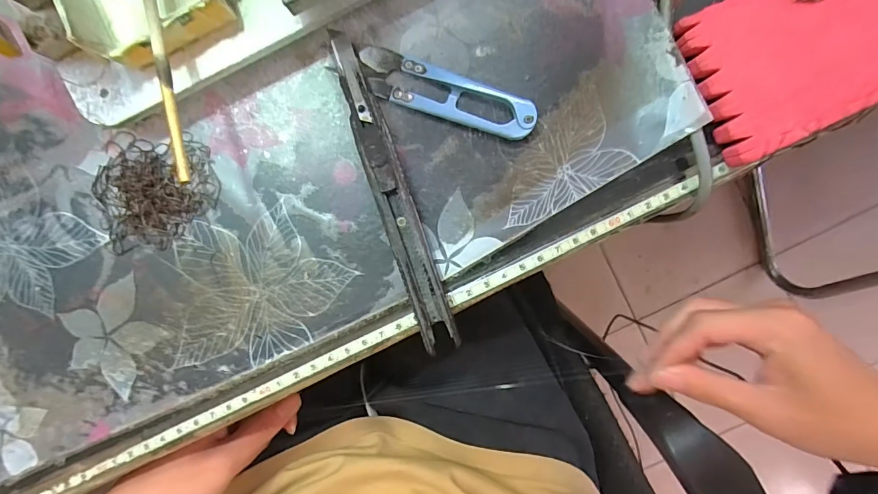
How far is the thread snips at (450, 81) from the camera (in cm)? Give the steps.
Opposite edges: (359, 59), (536, 122)
Actual size across the line of sight ≈ 9.1 cm
Size in pixels = √((536 − 359)² + (122 − 59)²) = 188 px
Focal length ≈ 420 px
Distance = focal length × actual size / size in pixels = 420 × 9.1 / 188 = 20.3 cm
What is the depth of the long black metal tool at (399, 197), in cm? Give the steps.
Opposite edges: (332, 37), (435, 341)
Actual size across the line of sight ≈ 15.7 cm
Size in pixels = √((435 − 332)² + (341 − 37)²) = 321 px
Distance = focal length × actual size / size in pixels = 420 × 15.7 / 321 = 20.5 cm
